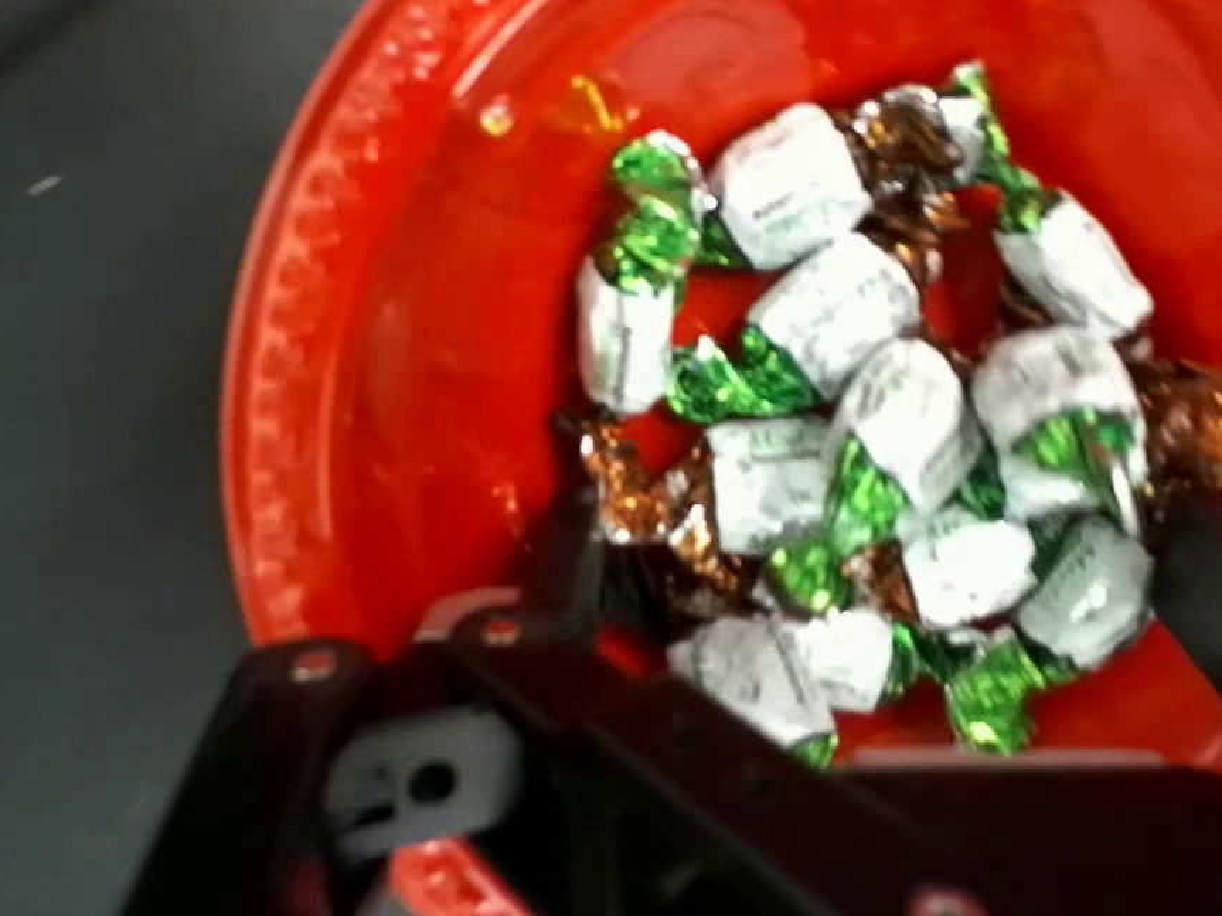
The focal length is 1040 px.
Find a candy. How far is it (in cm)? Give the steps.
Position in the image: (838, 305)
Edges: (689, 420), (903, 269)
Apparent span = sqrt((903 - 689)^2 + (420 - 269)^2) = 262 px
Real span ≈ 3.9 cm
Distance from the camera = focal length * real span / apparent span = 1040 * 3.9 / 262 = 15.5 cm
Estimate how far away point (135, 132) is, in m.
0.153
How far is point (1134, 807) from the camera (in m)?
0.091
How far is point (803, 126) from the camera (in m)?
0.152
